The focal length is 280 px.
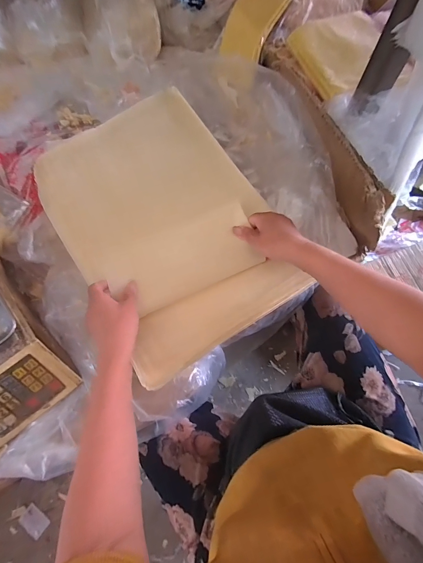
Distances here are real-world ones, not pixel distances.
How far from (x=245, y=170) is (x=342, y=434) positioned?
0.484 meters

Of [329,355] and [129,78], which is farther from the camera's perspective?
[129,78]

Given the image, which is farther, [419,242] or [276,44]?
[419,242]

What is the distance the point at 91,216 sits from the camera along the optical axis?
50.1cm

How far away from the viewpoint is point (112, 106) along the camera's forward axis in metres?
0.592

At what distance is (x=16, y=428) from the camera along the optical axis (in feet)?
1.347

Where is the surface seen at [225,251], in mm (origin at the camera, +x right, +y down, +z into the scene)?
(23, -50, 461)

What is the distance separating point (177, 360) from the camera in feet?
1.367

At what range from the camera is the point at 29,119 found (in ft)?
2.022

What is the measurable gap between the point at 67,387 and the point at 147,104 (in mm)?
558

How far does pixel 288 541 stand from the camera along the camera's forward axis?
0.246 m

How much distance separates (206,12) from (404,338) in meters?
0.782

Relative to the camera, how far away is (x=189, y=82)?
0.623 metres

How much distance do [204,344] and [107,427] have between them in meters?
0.168

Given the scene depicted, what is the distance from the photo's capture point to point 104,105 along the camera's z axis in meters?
0.605

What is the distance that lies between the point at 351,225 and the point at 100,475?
549 millimetres

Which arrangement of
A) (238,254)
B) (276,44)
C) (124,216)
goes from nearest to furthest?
(238,254) → (124,216) → (276,44)

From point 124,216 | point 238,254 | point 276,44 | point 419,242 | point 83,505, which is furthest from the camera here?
point 419,242

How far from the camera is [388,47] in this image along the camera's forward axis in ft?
1.210

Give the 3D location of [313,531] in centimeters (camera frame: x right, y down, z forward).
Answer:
(9.0, 22.2, 24.8)

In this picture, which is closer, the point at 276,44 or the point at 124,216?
the point at 124,216

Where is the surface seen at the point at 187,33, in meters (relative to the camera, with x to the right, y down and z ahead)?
(-0.055, -0.574, 0.647)

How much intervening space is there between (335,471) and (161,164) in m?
0.535
